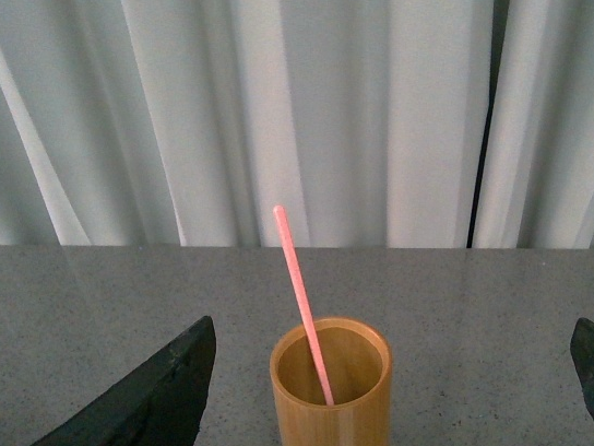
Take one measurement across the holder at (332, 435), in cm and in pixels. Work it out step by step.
Real size ≈ 7.3 cm
Edge pixels: (275, 402), (389, 402)
Size in the image = 389 - 275 = 114 px
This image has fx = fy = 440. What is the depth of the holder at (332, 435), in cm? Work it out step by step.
Depth = focal length · real size / size in the image = 440 · 7.3 / 114 = 28.2 cm
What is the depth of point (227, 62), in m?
0.562
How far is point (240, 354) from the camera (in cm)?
46.8
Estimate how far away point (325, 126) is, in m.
0.565
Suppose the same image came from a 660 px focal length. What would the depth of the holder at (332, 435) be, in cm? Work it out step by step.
Depth = focal length · real size / size in the image = 660 · 7.3 / 114 = 42.3 cm
